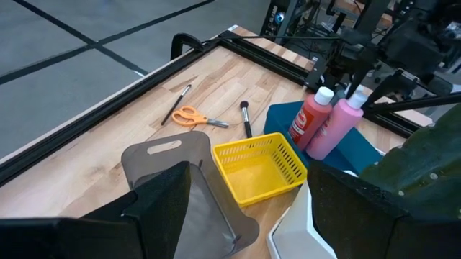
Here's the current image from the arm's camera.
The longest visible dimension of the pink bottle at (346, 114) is 16.7 cm.
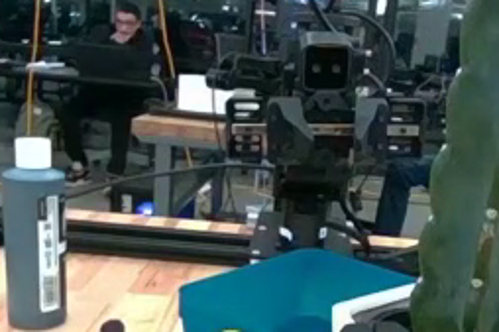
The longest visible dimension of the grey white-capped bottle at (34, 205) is 16.4 cm.
